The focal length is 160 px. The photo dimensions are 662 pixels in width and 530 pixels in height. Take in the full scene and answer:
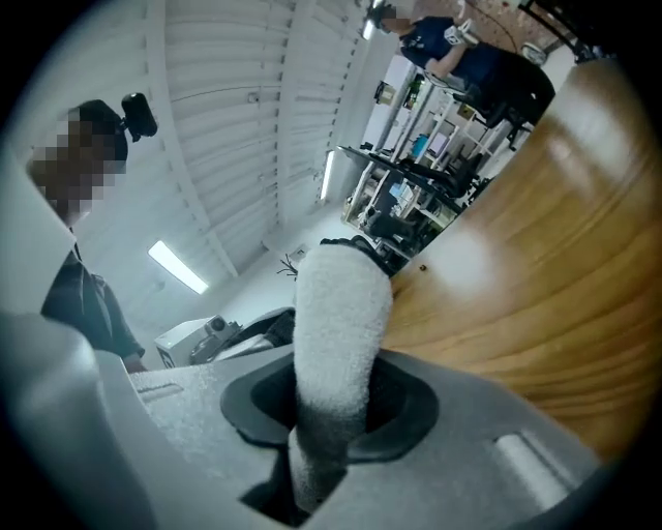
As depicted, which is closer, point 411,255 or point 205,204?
point 205,204

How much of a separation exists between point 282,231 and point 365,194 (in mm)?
2278

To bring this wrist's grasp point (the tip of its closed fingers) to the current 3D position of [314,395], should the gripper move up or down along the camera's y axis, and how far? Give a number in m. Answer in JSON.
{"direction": "down", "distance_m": 0.024}

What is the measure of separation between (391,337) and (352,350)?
355 mm

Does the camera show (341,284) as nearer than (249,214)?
Yes

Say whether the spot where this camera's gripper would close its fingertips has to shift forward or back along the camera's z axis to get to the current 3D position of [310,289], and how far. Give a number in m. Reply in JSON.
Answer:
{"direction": "back", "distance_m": 0.029}

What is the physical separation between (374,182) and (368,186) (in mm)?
183

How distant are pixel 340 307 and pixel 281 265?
330.6cm

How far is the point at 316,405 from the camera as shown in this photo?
7.5 cm

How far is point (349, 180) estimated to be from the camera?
4.068 meters

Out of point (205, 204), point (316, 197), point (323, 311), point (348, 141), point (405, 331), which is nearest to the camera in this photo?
point (323, 311)

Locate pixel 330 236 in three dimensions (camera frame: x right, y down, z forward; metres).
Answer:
(-0.059, -0.707, 3.734)

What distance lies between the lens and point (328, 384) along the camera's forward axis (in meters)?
0.077

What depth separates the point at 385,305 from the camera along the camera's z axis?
0.079 meters

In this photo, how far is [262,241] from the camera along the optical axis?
131.00 inches

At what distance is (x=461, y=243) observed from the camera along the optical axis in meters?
0.305

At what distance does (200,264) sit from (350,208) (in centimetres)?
347.7

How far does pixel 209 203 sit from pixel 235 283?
1.659m

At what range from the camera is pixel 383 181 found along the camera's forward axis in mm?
2991

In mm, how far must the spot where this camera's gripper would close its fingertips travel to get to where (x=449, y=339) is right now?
214

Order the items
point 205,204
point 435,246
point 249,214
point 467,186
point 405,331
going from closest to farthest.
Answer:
point 405,331 → point 435,246 → point 467,186 → point 205,204 → point 249,214

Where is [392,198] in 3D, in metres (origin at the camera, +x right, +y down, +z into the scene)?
(1.207, -1.367, 2.903)

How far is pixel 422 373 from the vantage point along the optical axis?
0.072 meters

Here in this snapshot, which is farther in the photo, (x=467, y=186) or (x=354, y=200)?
(x=354, y=200)

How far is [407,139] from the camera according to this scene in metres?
2.333

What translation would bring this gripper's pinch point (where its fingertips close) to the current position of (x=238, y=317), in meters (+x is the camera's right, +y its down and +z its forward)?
(-1.734, 0.898, 2.438)

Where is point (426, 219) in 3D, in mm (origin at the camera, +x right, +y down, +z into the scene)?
(1642, -802, 2438)
